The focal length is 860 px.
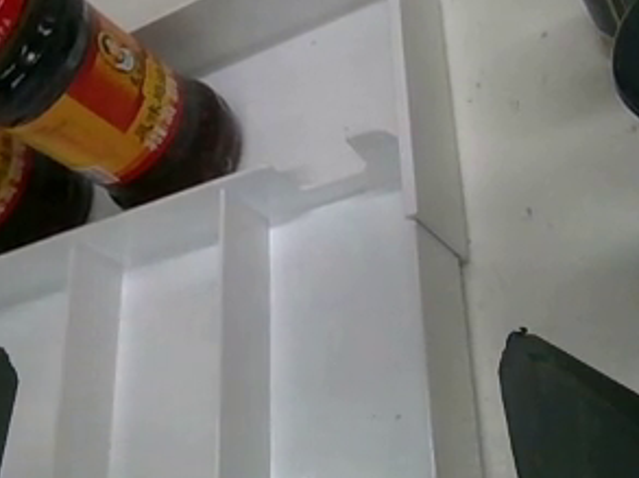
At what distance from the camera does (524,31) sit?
32.9 cm

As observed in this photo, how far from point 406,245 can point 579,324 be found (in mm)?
69

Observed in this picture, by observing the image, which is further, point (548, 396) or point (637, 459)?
point (548, 396)

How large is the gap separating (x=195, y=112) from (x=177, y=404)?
0.120 meters

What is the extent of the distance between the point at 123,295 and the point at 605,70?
8.69 inches

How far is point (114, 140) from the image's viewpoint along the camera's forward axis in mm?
328

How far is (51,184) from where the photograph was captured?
0.398 m

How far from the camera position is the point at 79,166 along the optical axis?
1.113 feet

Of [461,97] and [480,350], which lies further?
[461,97]

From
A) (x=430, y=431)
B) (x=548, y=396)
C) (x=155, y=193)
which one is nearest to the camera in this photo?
(x=548, y=396)

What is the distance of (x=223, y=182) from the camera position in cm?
33.0

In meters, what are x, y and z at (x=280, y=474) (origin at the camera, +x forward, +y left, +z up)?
(0.309, 0.014, -0.085)

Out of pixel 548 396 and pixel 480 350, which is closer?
pixel 548 396

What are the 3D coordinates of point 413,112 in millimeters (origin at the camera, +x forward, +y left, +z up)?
(293, -32, 43)

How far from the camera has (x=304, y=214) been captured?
34.6 cm

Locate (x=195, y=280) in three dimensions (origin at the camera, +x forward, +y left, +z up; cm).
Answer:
(36.4, 5.3, -1.8)

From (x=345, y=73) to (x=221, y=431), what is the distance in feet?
0.524

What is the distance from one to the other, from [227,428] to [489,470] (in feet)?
0.297

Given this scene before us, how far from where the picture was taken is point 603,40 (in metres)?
0.302

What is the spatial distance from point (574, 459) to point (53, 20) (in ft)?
0.786

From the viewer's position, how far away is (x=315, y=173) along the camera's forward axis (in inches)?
13.94

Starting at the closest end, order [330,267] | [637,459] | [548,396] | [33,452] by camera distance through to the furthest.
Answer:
[637,459] < [548,396] < [330,267] < [33,452]

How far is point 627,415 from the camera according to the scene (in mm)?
103
